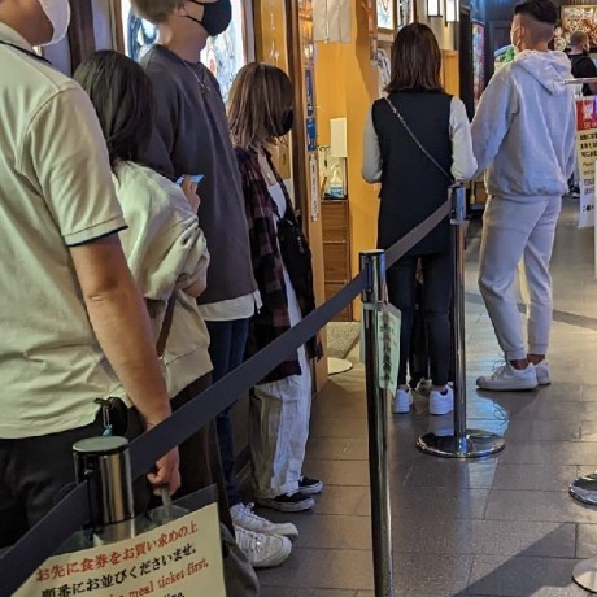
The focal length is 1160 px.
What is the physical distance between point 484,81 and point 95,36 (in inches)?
585

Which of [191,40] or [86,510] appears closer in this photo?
[86,510]

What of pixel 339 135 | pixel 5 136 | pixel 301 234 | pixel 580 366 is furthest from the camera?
pixel 339 135

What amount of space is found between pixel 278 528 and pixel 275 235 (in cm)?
96

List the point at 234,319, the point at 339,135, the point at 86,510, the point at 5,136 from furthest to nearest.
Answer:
the point at 339,135
the point at 234,319
the point at 5,136
the point at 86,510

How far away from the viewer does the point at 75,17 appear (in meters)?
3.48

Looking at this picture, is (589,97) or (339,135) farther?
(339,135)

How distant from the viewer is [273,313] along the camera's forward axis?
12.4 ft

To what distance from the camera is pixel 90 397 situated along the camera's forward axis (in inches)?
81.3

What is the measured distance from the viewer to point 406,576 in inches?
138

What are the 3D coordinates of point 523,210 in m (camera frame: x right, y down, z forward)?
(1.05, -0.40, 5.44)

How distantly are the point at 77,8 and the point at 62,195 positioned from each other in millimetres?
1684

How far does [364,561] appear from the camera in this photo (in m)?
3.63

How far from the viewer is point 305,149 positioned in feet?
19.3

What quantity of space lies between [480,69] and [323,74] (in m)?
9.96

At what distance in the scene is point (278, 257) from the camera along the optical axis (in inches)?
148

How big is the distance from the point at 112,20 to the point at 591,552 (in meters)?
2.25

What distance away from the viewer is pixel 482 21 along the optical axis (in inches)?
735

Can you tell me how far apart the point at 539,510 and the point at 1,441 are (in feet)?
7.99

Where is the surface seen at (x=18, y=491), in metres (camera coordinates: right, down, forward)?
(-0.52, 0.36, 2.12)

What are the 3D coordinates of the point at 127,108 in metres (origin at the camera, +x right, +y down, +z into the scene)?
(-0.39, -0.43, 2.68)

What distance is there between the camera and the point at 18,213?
6.57ft

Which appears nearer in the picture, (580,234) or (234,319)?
(234,319)
